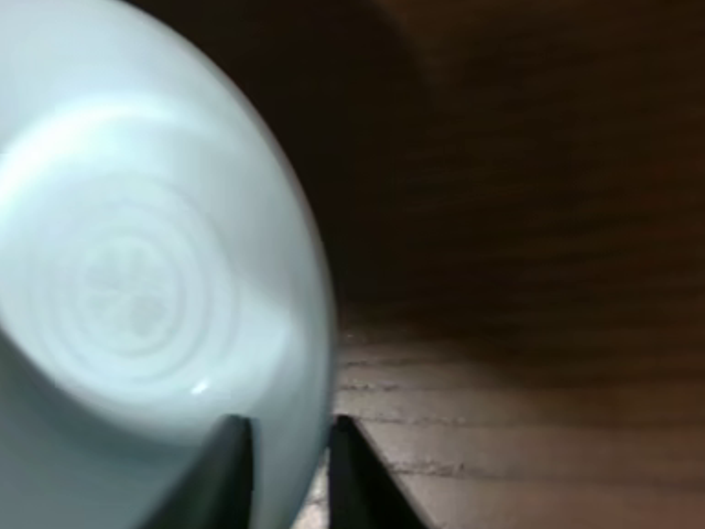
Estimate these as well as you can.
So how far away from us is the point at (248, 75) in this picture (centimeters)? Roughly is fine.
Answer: About 13 cm.
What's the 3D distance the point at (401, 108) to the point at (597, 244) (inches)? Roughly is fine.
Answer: About 2 in.
